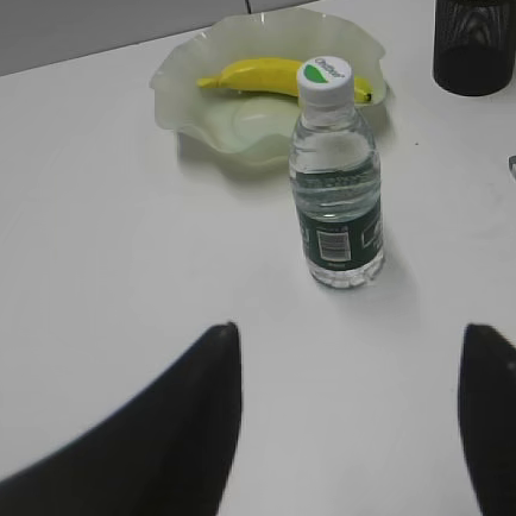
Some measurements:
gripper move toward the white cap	Left by 1 centimetre; up by 3 centimetres; forward by 22 centimetres.
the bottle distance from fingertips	22 centimetres.
